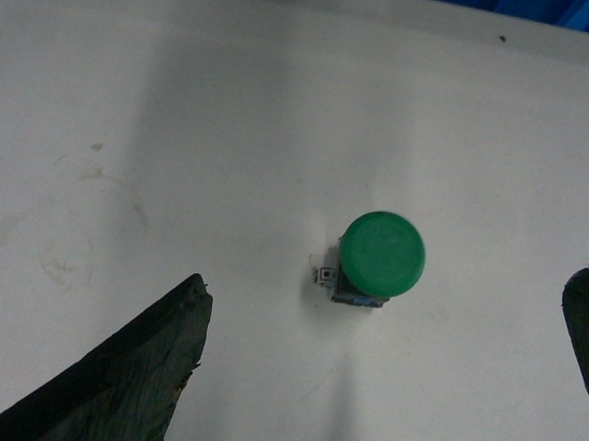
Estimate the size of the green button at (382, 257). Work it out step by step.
True size ≈ 3.6 cm
Opposite edges: (382, 212), (382, 296)
Apparent size = 296 - 212 = 84 px
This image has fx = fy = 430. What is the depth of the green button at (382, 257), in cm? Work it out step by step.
Depth = focal length · true size / apparent size = 430 · 3.6 / 84 = 18.4 cm
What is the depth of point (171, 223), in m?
0.246
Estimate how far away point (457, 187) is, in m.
0.286
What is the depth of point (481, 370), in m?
0.247
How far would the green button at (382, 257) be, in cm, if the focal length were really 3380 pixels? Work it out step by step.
Depth = focal length · true size / apparent size = 3380 · 3.6 / 84 = 144.9 cm
